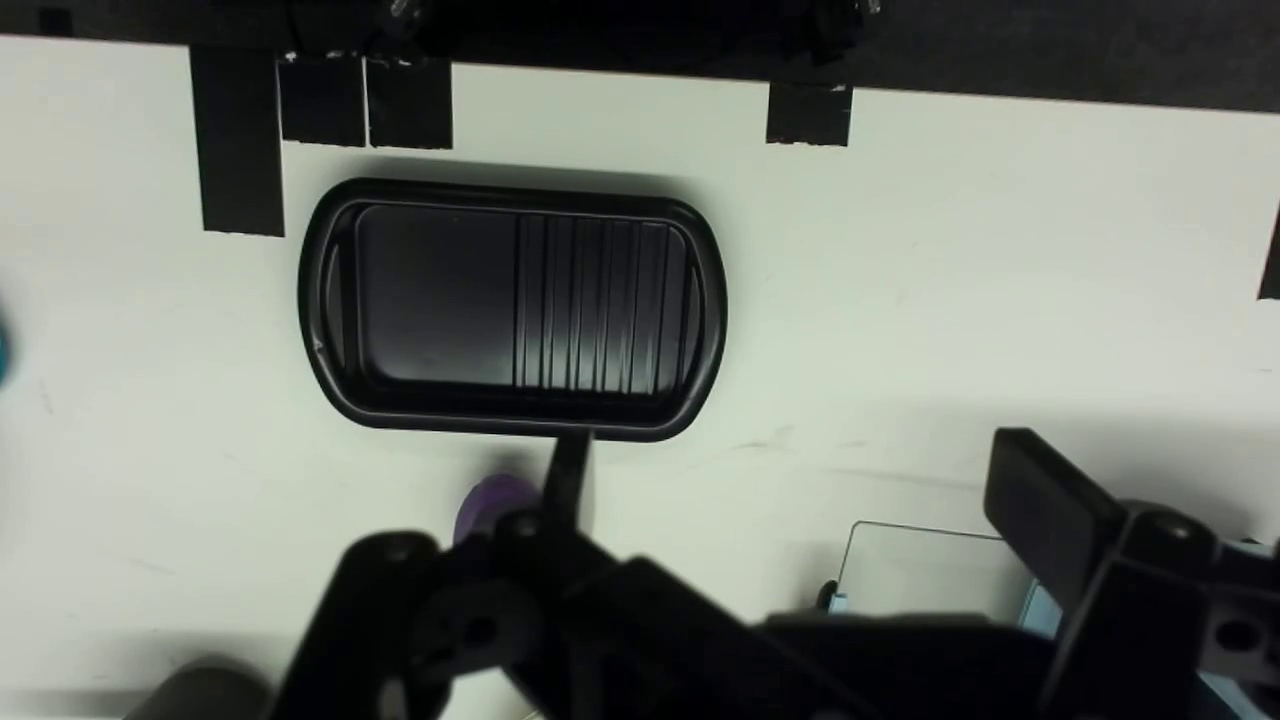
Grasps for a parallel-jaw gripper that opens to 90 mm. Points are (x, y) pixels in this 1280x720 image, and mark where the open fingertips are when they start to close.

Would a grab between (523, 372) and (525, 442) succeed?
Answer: Yes

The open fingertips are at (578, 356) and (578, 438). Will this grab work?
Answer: Yes

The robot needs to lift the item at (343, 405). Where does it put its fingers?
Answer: [[516, 440], [518, 374]]

